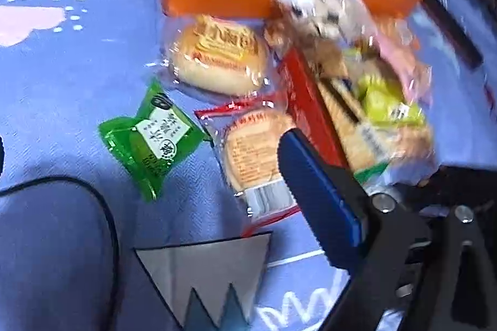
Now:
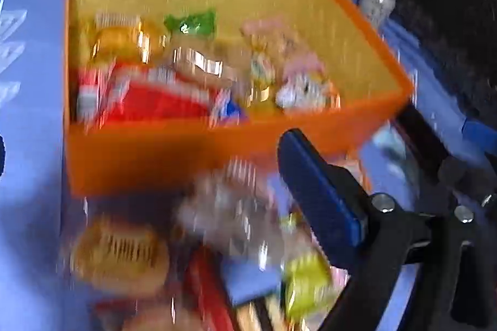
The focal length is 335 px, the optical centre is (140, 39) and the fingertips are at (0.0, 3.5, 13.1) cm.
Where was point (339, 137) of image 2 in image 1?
out of view
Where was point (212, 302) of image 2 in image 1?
[305, 102]
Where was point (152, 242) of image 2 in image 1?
[252, 36]
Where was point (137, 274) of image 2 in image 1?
[242, 61]
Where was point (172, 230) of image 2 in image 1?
[265, 31]
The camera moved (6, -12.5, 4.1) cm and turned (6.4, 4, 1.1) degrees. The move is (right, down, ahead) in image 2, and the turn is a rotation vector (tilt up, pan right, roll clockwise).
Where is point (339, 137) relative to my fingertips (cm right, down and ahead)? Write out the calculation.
Match in image 1: out of view, so can't triangulate
Depth by eye ≈ 27.1 cm
Right of the camera ≈ 19.2 cm
Down from the camera ≈ 9.5 cm
Offset = (right, down, depth) − fingertips = (19.2, 9.5, 27.1) − (0.0, 3.5, 13.1) = (19.2, 6.0, 14.0) cm
Between the fingers? no
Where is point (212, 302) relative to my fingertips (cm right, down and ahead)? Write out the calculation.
Match in image 1: (305, 102)
Lens distortion: too large to triangulate
Depth by eye ≈ 18.2 cm
Right of the camera ≈ 5.2 cm
Down from the camera ≈ 19.0 cm
Offset = (right, down, depth) − fingertips = (5.2, 19.0, 18.2) − (0.0, 3.5, 13.1) = (5.2, 15.5, 5.1) cm
Between the fingers? no
